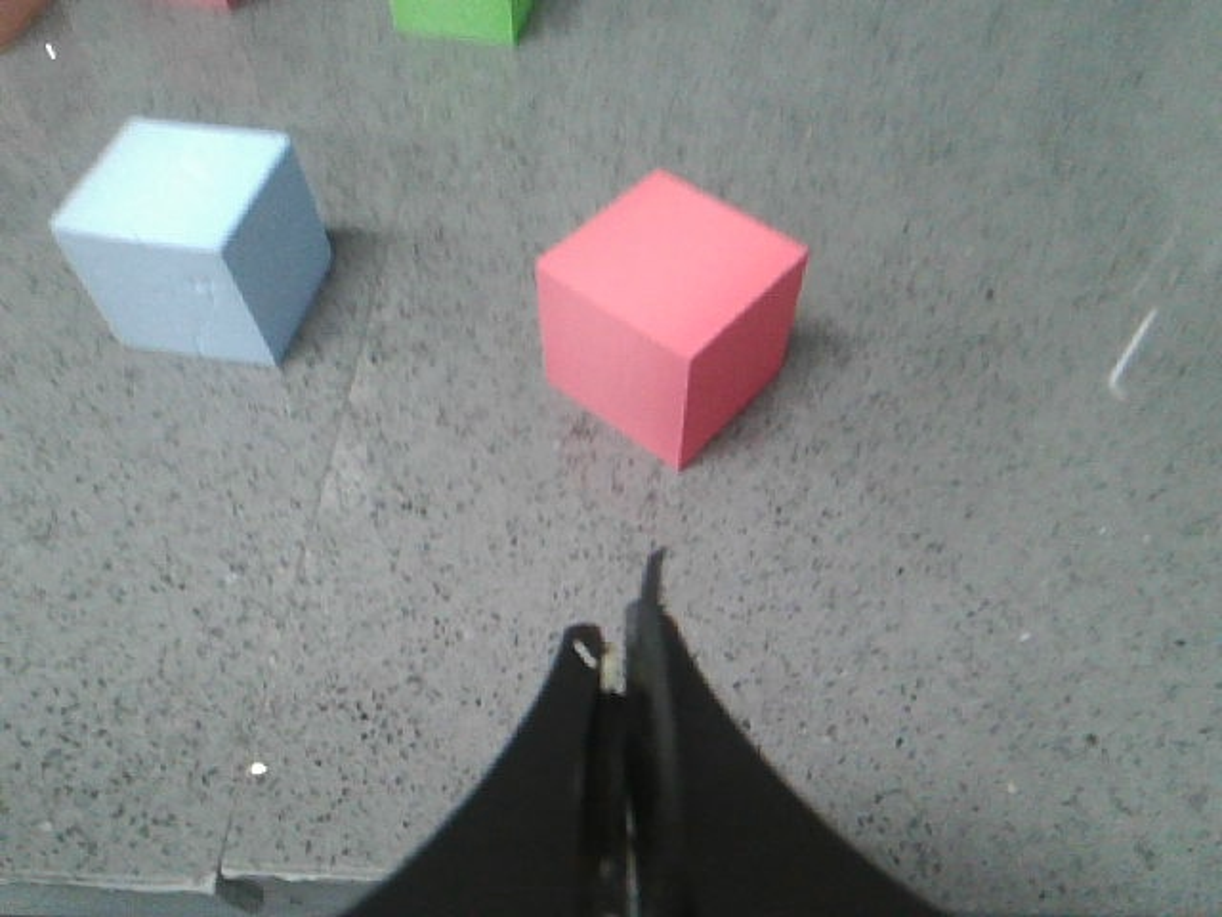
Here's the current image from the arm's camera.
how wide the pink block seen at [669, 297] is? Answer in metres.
0.085 m
